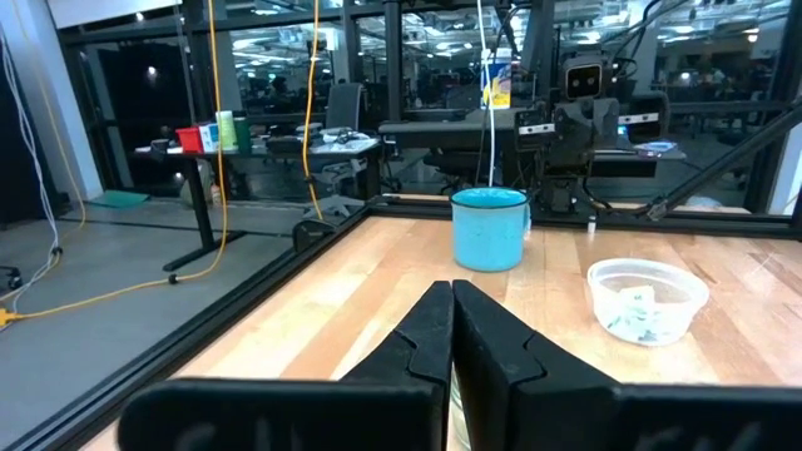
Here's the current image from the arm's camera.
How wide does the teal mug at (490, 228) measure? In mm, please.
97
